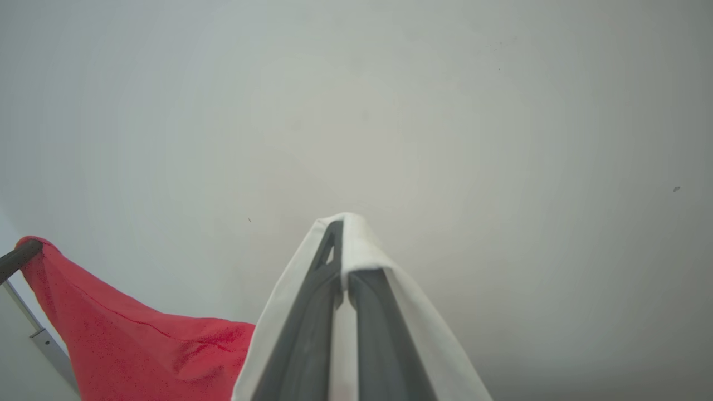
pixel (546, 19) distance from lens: 31.2 centimetres
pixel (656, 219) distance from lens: 31.0 centimetres
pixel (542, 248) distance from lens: 36.7 centimetres
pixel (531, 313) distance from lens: 41.7 centimetres
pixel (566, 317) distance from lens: 38.9 centimetres
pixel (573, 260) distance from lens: 35.8 centimetres
